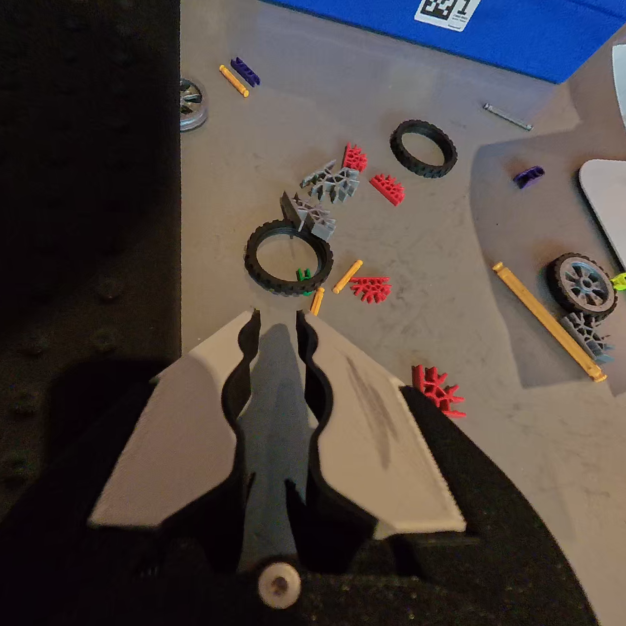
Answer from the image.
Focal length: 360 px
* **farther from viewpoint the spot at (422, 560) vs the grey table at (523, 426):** The grey table at (523, 426).
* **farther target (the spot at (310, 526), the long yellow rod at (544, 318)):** The long yellow rod at (544, 318).
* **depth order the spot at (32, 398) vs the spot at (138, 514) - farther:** The spot at (32, 398).
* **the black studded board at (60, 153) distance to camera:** 15.9 centimeters.
